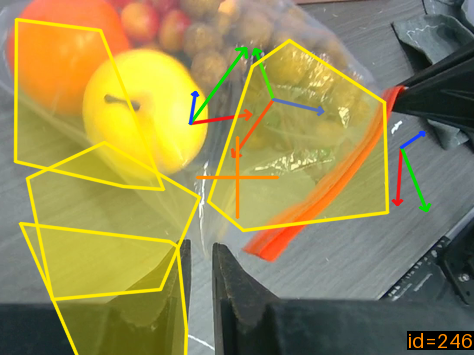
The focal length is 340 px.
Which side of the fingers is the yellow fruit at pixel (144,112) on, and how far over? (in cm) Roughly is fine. left: 3
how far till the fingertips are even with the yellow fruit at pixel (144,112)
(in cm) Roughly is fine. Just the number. 8
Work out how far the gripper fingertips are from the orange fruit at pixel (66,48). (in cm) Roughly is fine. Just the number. 16
